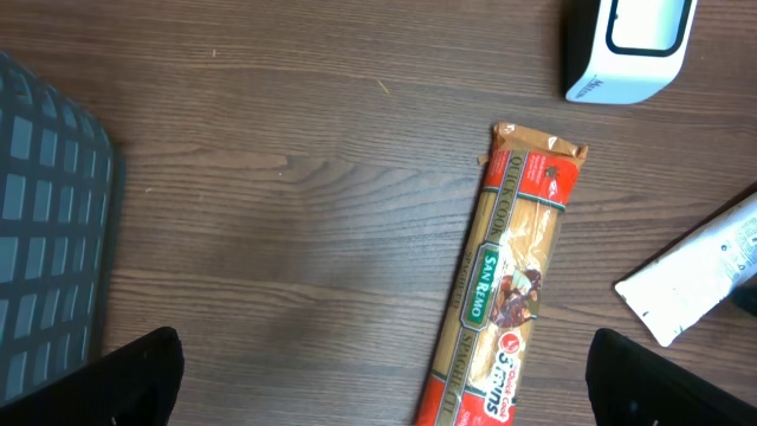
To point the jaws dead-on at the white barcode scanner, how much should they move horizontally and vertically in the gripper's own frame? The in-plane displacement between the gripper axis and the white barcode scanner amounts to 8.7 inches to the right and 2.6 inches up.
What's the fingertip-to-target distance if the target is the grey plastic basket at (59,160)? Measured from the fingertips, the grey plastic basket is 11.7 inches away.
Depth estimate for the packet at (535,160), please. Along the camera's viewing axis, the packet at (535,160) is 14.1 inches out.
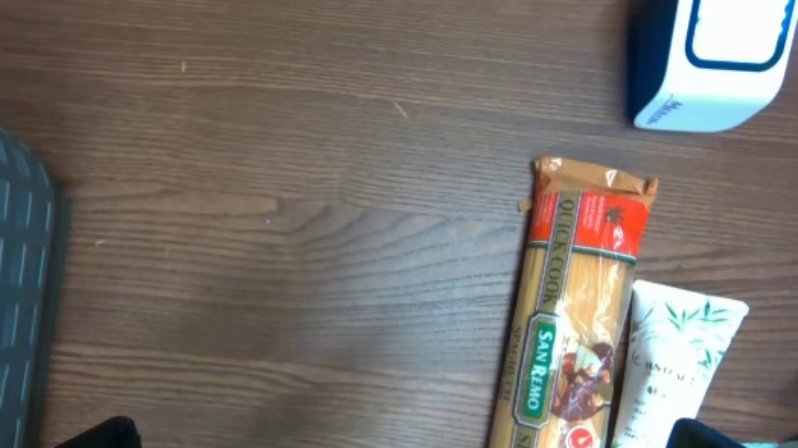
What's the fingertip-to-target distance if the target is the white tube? Measured from the fingertips, the white tube is 13.3 inches away.
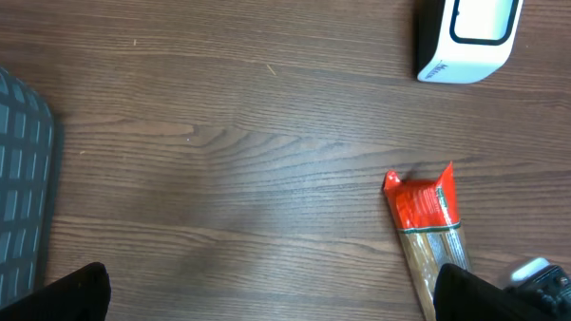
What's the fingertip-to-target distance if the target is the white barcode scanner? Measured from the fingertips, the white barcode scanner is 15.3 inches away.
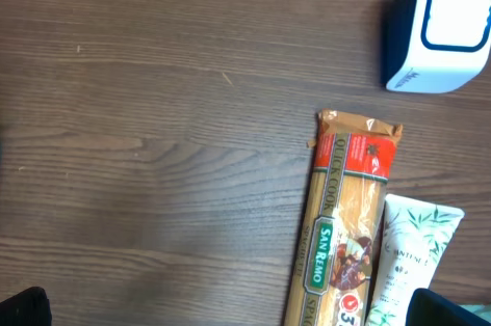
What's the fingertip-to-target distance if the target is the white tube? Measured from the fingertips, the white tube is 13.3 inches away.
